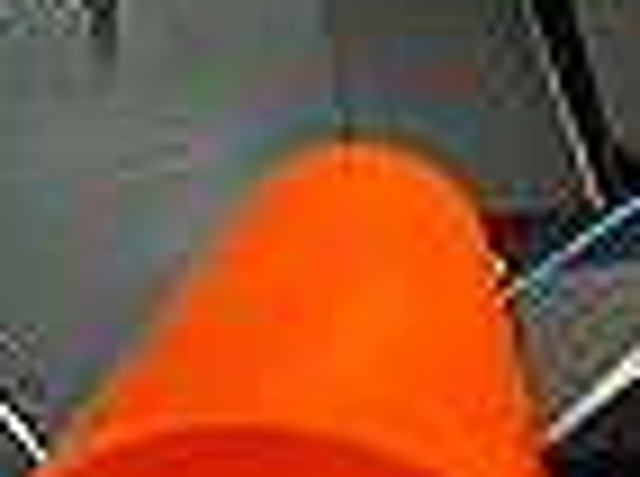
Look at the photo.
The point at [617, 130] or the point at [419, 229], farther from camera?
the point at [617, 130]

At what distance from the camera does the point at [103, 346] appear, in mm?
414 millimeters

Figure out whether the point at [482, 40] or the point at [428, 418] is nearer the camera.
the point at [428, 418]

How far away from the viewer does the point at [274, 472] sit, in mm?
154 millimeters

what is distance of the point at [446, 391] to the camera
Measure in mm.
103 millimeters

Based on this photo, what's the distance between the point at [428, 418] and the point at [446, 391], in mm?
9 millimeters

